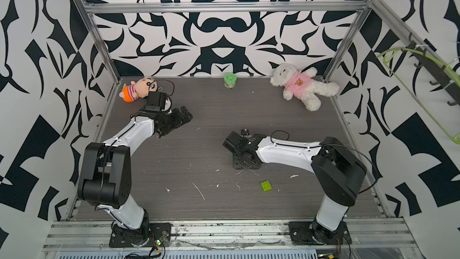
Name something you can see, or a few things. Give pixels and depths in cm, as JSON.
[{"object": "white teddy bear pink shirt", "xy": [300, 85], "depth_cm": 108.9}, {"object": "green lidded plastic jar", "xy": [230, 78], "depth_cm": 115.5}, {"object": "aluminium front rail", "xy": [374, 235], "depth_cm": 77.1}]
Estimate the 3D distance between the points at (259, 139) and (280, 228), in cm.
36.1
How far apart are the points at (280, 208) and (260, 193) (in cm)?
8.2
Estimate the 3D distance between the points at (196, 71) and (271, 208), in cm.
75.8
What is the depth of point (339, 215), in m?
0.568
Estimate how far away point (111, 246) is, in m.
0.732
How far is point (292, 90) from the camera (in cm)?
109.8
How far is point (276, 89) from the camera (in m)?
1.167
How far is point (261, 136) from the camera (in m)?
0.670
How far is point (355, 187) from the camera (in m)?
0.474
